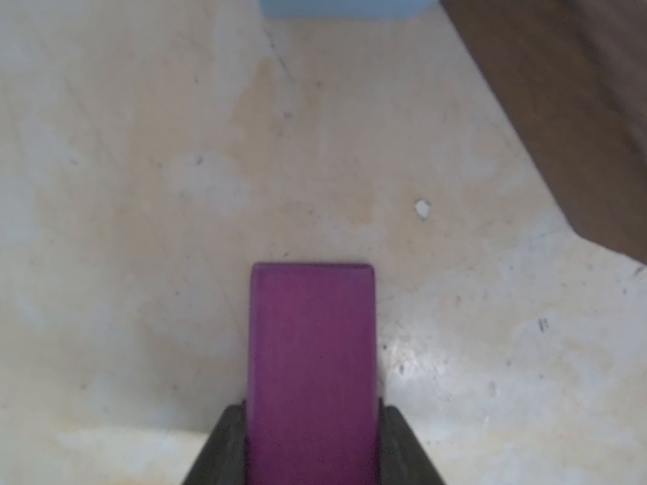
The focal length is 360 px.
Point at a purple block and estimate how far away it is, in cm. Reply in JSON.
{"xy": [311, 403], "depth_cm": 7.7}
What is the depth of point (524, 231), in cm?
8.4
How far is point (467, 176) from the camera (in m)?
0.08
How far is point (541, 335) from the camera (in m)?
0.09
